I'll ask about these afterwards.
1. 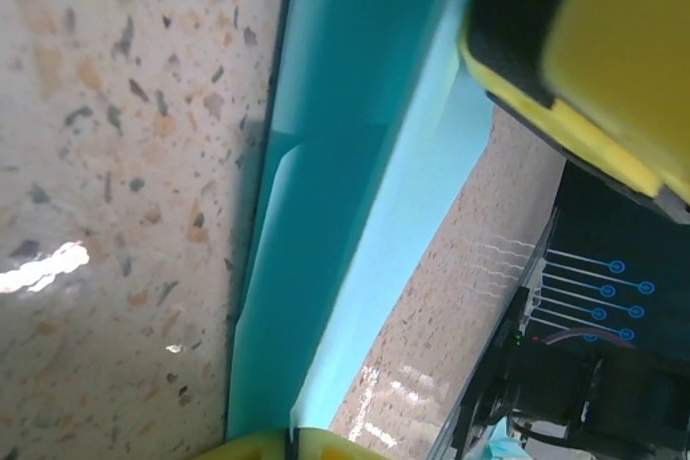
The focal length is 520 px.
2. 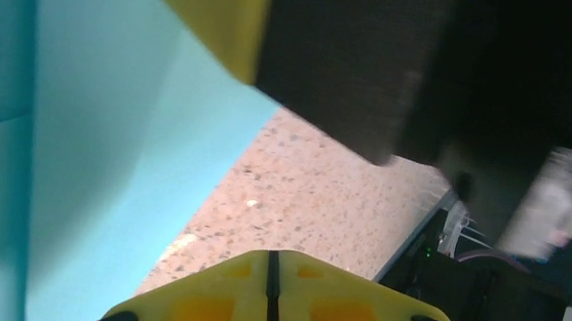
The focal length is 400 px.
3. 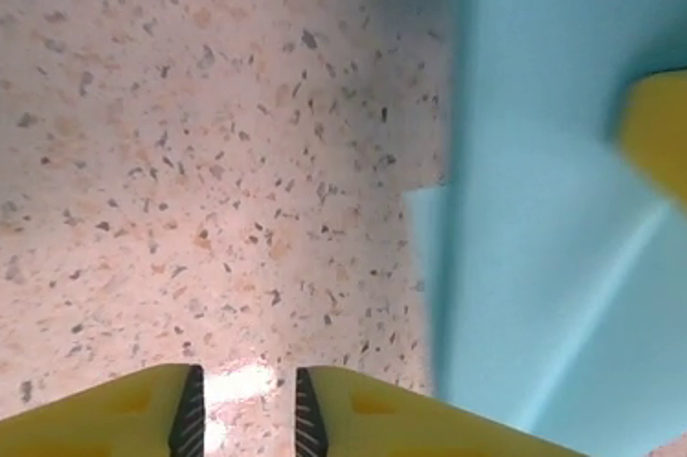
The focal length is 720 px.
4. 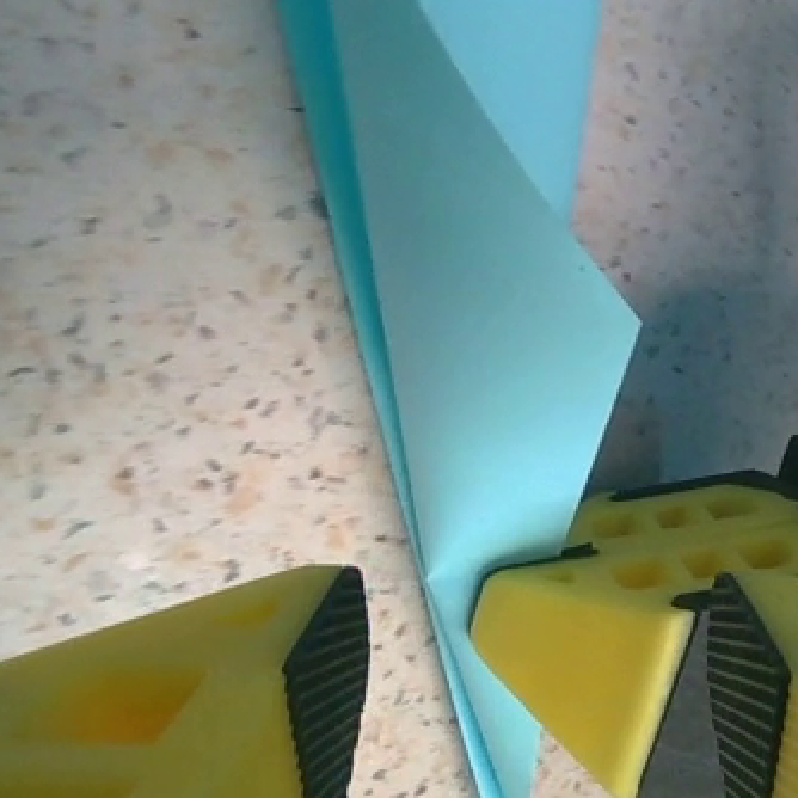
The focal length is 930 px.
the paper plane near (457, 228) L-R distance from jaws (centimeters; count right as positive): -1.4
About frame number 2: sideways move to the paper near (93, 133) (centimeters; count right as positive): -4.4
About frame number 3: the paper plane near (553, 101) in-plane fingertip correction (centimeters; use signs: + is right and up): 5.5, 2.0
